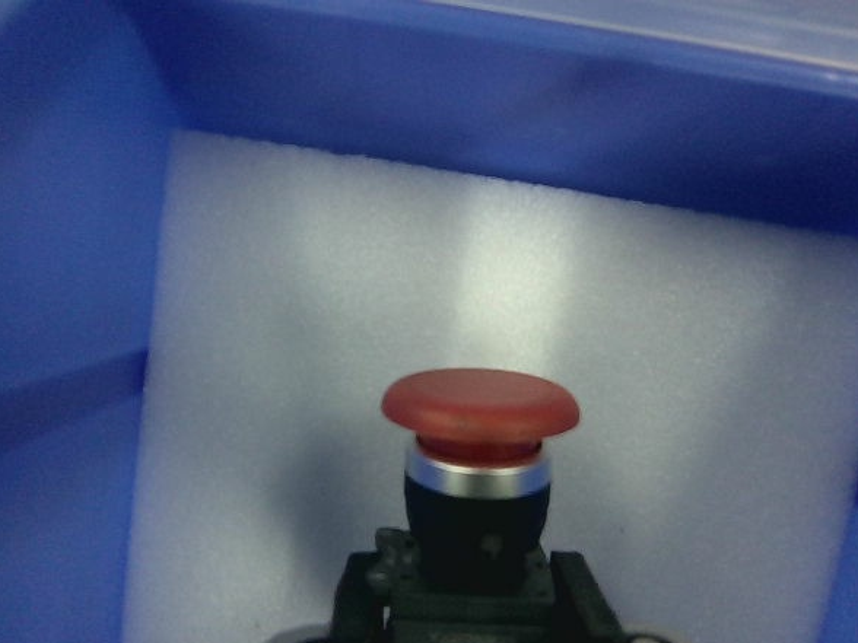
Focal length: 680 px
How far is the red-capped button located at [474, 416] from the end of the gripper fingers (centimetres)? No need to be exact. 5 cm
